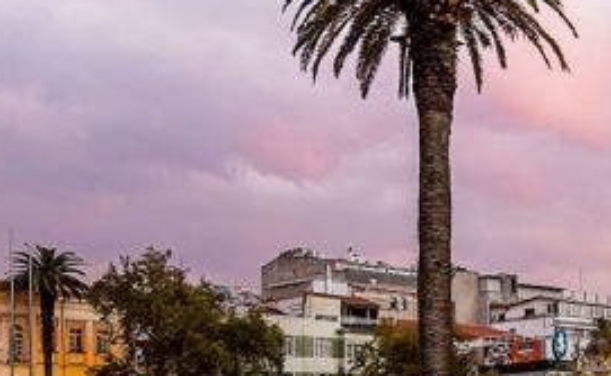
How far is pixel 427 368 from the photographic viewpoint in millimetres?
39182

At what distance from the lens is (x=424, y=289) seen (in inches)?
1538

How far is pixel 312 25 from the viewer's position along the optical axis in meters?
39.8

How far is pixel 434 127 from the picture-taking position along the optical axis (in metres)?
39.3

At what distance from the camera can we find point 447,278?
38791mm

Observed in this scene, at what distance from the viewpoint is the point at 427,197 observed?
39.2 m

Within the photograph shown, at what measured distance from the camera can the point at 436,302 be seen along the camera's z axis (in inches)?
1525
